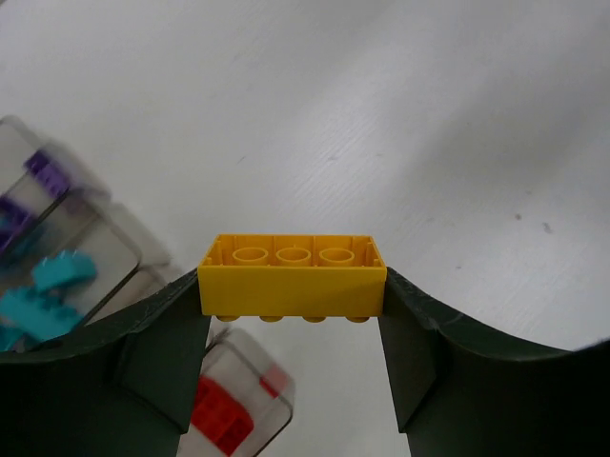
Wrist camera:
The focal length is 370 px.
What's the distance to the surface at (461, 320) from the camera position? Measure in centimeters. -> Around 8.9 cm.
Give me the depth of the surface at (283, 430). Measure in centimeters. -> Approximately 32.0 cm.
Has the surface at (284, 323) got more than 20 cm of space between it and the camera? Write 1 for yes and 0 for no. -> 1
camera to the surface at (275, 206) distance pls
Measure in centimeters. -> Around 33.4 cm.
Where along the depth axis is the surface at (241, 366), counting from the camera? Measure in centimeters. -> 32.3 cm or so.
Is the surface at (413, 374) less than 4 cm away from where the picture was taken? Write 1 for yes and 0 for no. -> 0
